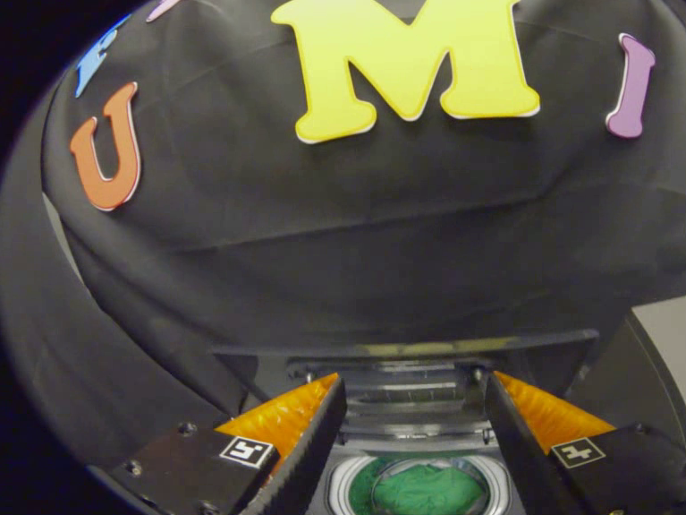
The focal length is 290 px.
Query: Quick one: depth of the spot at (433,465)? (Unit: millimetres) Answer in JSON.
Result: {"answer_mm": 560}
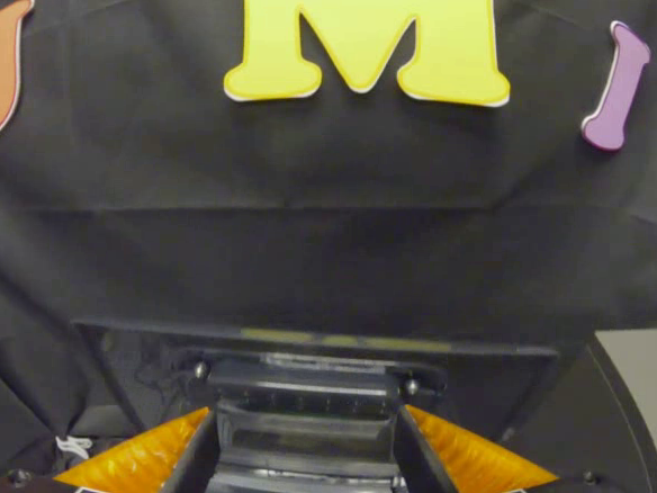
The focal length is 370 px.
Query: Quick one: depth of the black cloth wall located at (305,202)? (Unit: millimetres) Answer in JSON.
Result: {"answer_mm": 525}
